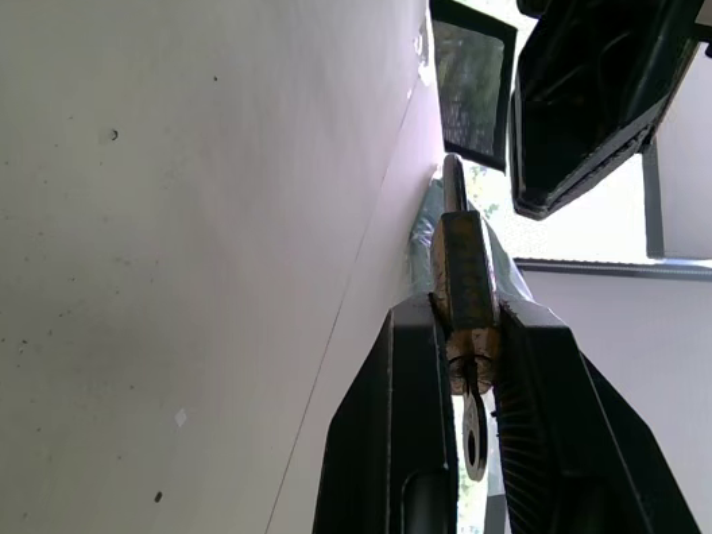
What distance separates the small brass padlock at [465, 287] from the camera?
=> 0.090 m
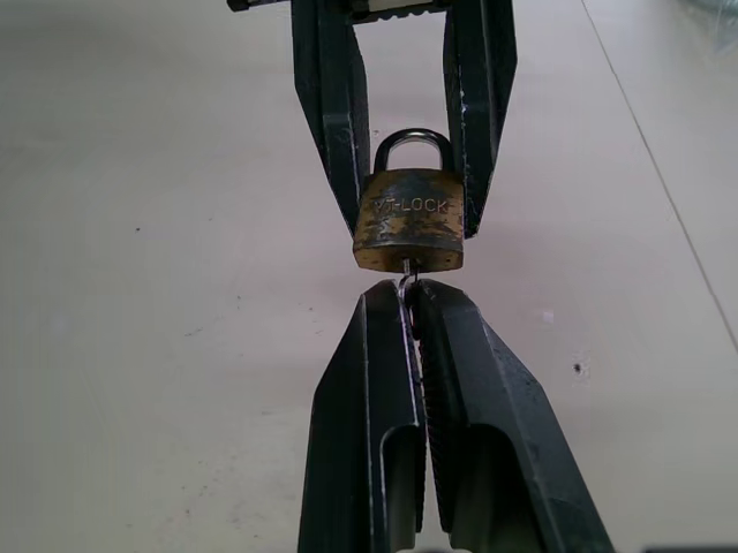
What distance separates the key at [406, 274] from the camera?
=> 0.099 m
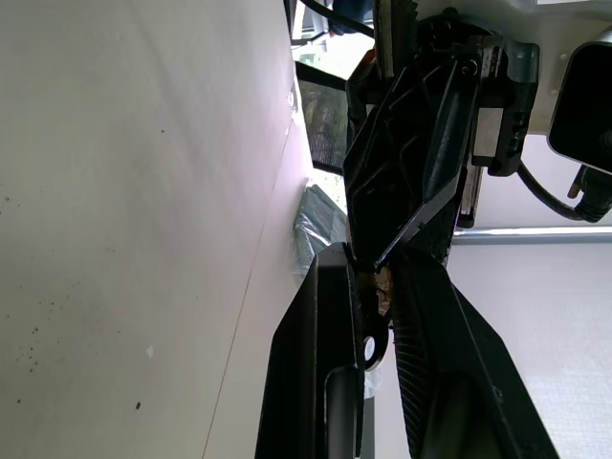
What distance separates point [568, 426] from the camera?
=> 0.613 m
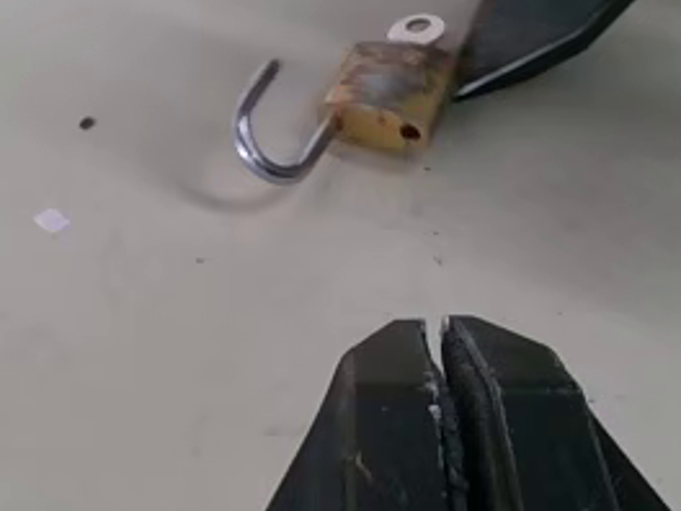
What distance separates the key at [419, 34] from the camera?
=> 0.218 m
